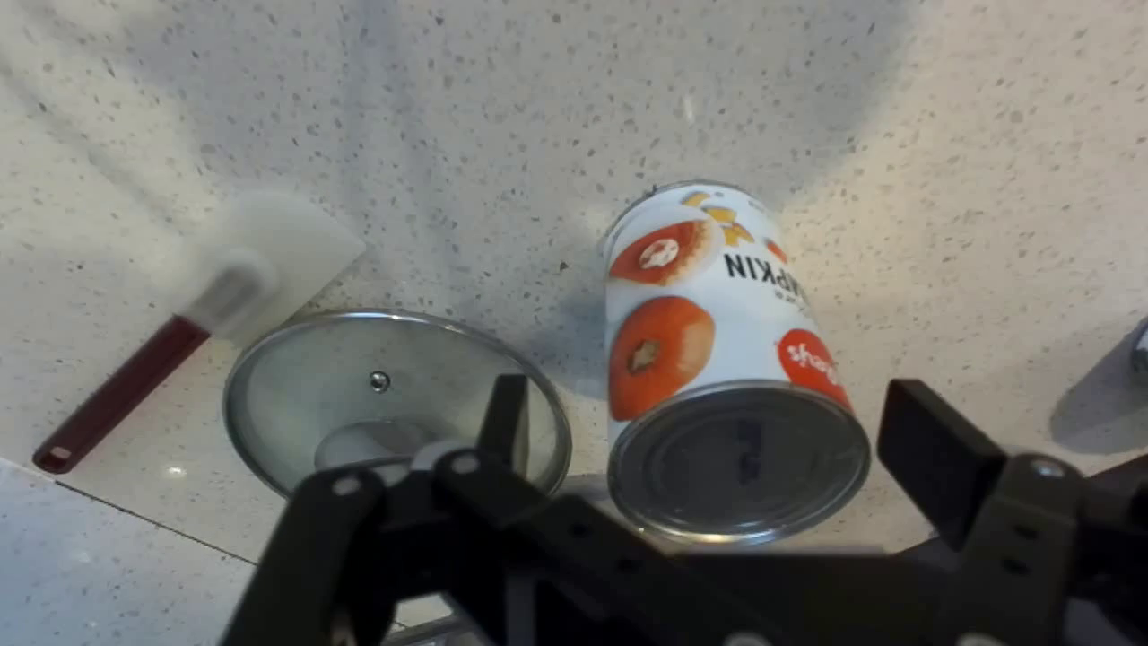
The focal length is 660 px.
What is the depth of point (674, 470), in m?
0.187
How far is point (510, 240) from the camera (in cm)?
27.4
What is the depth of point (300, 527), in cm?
9.7
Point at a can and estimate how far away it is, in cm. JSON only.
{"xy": [731, 332], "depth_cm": 18.1}
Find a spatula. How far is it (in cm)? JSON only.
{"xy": [126, 391], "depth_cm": 32.2}
